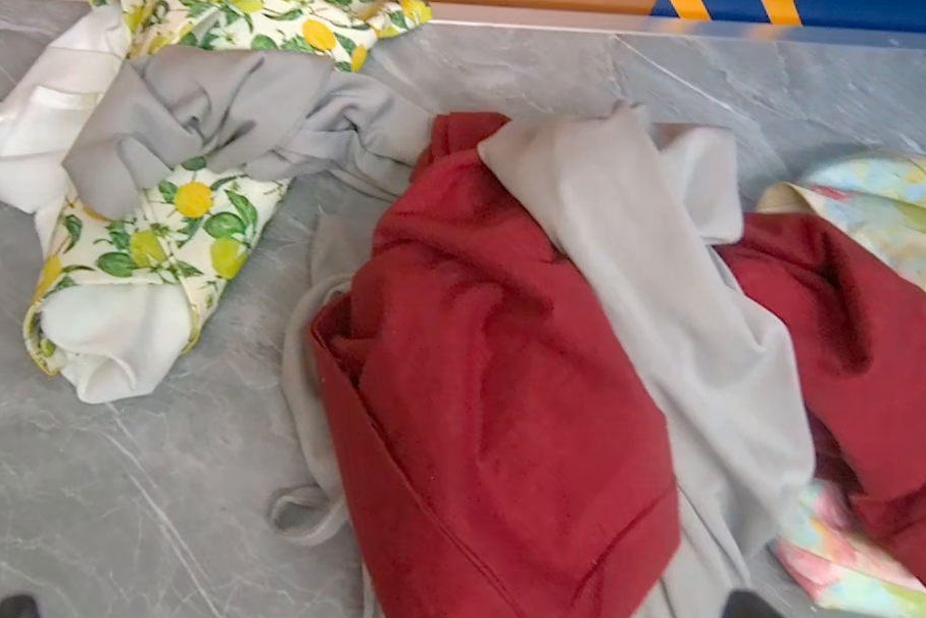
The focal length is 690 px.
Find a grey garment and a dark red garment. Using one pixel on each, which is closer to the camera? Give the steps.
Grey garment: pixel (275, 113), depth ≈ 36.5 cm
Dark red garment: pixel (499, 424), depth ≈ 26.3 cm
Depths: 26.3 < 36.5
Closer: dark red garment
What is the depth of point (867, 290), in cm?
27.9
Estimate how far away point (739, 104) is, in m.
0.506
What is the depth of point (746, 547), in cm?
29.2
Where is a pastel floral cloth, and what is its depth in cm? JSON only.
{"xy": [921, 211], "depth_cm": 37.1}
